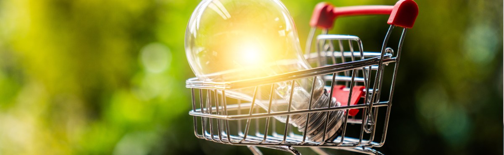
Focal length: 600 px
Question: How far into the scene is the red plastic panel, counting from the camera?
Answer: 0.339 m

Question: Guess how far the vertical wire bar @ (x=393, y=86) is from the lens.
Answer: 0.300 m

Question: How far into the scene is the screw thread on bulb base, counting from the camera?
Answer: 0.321 m

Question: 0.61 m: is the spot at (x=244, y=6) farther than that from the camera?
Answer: no

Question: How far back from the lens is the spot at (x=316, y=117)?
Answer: 0.321 m

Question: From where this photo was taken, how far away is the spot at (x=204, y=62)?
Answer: 0.324 m

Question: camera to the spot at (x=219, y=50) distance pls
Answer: 0.319 m

